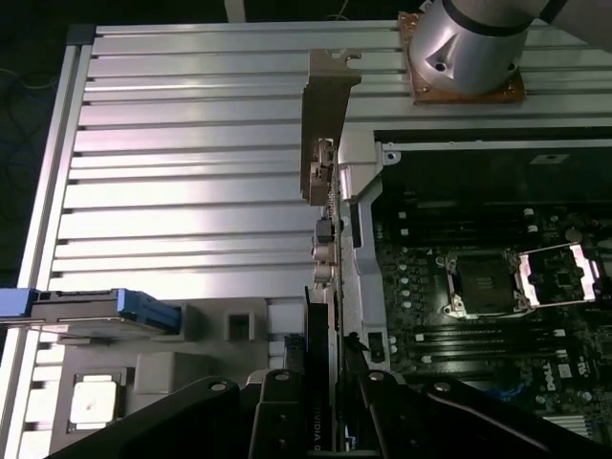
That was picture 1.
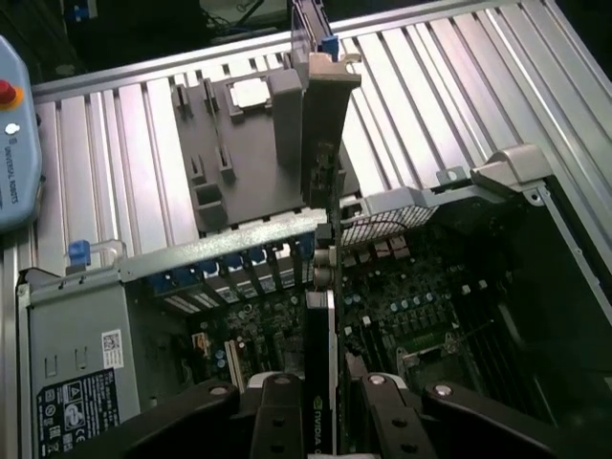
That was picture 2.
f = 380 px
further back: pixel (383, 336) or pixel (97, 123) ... Pixel (97, 123).
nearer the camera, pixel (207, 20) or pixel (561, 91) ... Pixel (561, 91).
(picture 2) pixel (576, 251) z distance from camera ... 276 mm.
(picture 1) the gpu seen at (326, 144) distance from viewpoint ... 159 mm.
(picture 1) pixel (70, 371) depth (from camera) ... 395 mm.
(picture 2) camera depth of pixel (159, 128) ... 511 mm.
